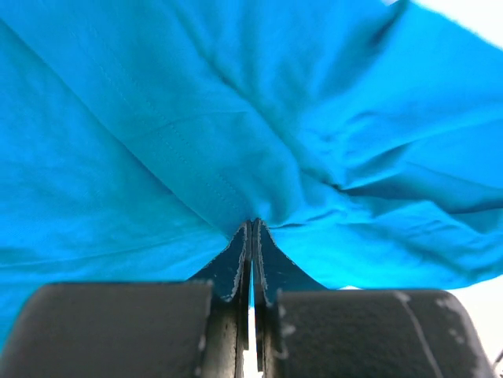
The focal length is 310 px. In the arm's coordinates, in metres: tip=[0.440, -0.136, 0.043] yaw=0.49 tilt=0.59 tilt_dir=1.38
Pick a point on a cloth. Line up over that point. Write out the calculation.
Cloth: pixel (255, 185)
Spot straight below the gripper: (239, 211)
Gap right in the image ≈ 0.011 m
Gap up in the image ≈ 0.014 m
Image right, in the arm's axes = (cos(yaw), sin(yaw)) = (cos(0.49), sin(0.49)) = (0.882, 0.471)
Image up, in the arm's axes = (-sin(yaw), cos(yaw)) = (-0.471, 0.882)
Move = gap right × image right + gap up × image up = 0.011 × (0.882, 0.471) + 0.014 × (-0.471, 0.882) = (0.003, 0.018) m
New position = tip + move = (0.440, -0.136) + (0.003, 0.018) = (0.443, -0.118) m
Distance to move = √(0.003² + 0.018²) = 0.018 m
Lined up to begin with (within 0.02 m)? 0.018 < 0.02, so yes
